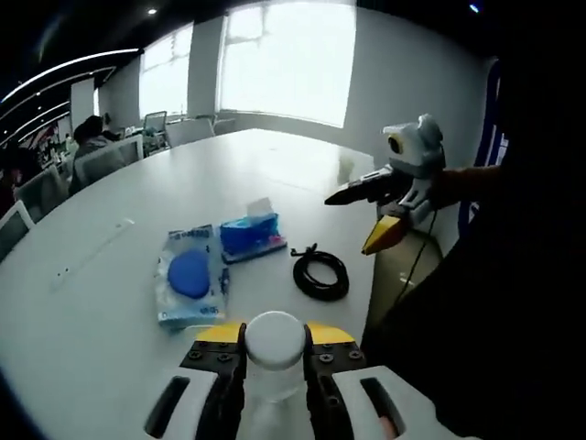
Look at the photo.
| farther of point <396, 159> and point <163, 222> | point <163, 222> |
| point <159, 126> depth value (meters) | 2.30 |
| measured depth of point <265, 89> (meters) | 2.06 |
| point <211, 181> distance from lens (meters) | 0.62 |
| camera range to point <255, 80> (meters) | 2.01 |
